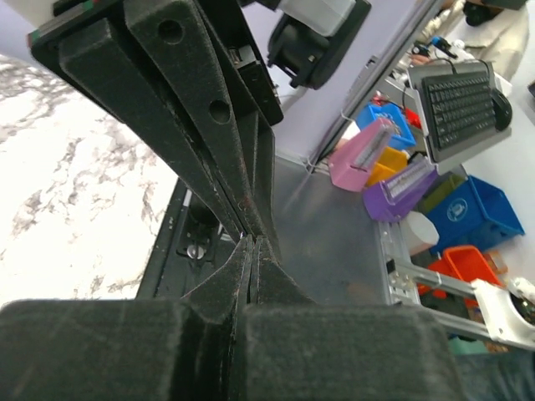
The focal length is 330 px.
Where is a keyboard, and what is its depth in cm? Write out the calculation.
Position in the image: (457, 99)
Opposite edges: (453, 74), (463, 139)
Size in pixels = sqrt((463 - 453)^2 + (139 - 74)^2) = 66 px
Actual size: about 12.8 cm
Distance = focal length * actual size / size in pixels = 330 * 12.8 / 66 = 64.0 cm
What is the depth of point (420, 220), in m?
1.920
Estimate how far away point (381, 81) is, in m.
0.704
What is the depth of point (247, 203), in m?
0.144
